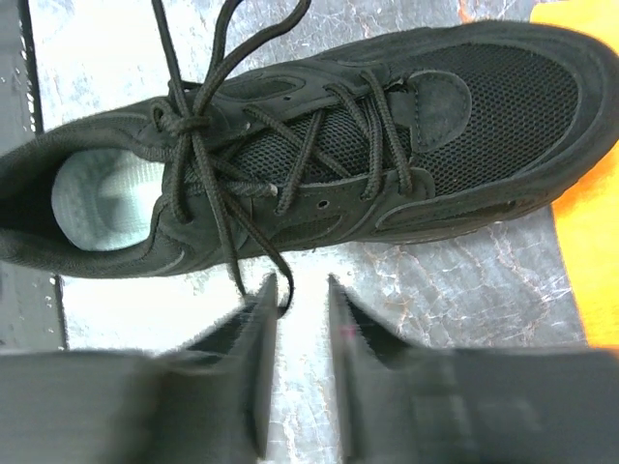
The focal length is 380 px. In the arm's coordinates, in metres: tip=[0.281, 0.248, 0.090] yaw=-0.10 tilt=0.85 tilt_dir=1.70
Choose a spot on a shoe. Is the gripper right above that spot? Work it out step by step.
Shoe: pixel (424, 134)
Spot straight below the gripper: (337, 262)
Error right in the picture ≈ 0.046 m
Error up in the picture ≈ 0.056 m
Picture right, in the arm's axes = (cos(yaw), sin(yaw)) = (cos(-0.10), sin(-0.10)) = (0.995, -0.100)
Picture up, in the arm's axes = (-sin(yaw), cos(yaw)) = (0.100, 0.995)
Move = error right × picture right + error up × picture up = 0.046 × (0.995, -0.100) + 0.056 × (0.100, 0.995) = (0.051, 0.051) m
Target = tip + move = (0.281, 0.248) + (0.051, 0.051) = (0.332, 0.299) m
Length of the move = √(0.051² + 0.051²) = 0.072 m
Lined up (within 0.02 m)? 0.072 ≥ 0.02, so no
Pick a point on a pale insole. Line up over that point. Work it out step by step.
Pale insole: pixel (106, 190)
Spot straight below the gripper: (337, 262)
Error right in the picture ≈ -0.116 m
Error up in the picture ≈ 0.042 m
Picture right, in the arm's axes = (cos(yaw), sin(yaw)) = (cos(-0.10), sin(-0.10)) = (0.995, -0.100)
Picture up, in the arm's axes = (-sin(yaw), cos(yaw)) = (0.100, 0.995)
Move = error right × picture right + error up × picture up = -0.116 × (0.995, -0.100) + 0.042 × (0.100, 0.995) = (-0.111, 0.053) m
Target = tip + move = (0.281, 0.248) + (-0.111, 0.053) = (0.170, 0.301) m
Length of the move = √((-0.111)² + 0.053²) = 0.123 m
Lined up already (within 0.02 m)? 0.123 ≥ 0.02, so no
